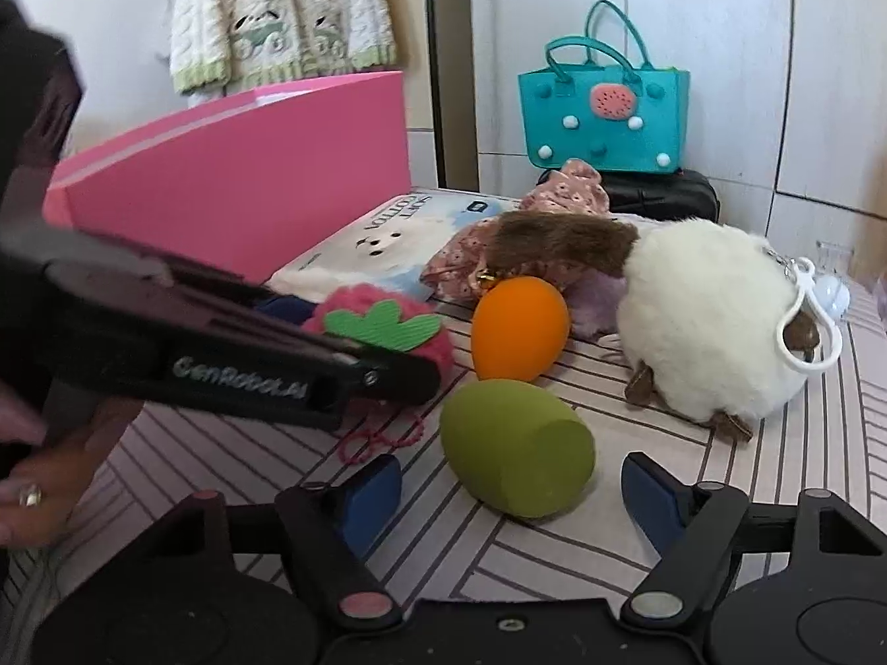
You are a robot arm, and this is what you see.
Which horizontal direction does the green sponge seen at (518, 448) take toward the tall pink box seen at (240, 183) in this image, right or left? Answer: left
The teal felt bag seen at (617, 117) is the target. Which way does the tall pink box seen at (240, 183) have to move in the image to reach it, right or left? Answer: right
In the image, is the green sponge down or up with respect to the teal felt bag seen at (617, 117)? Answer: down
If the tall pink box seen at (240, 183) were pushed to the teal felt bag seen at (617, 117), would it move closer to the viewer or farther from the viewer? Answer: farther
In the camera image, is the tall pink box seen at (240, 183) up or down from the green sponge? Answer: up
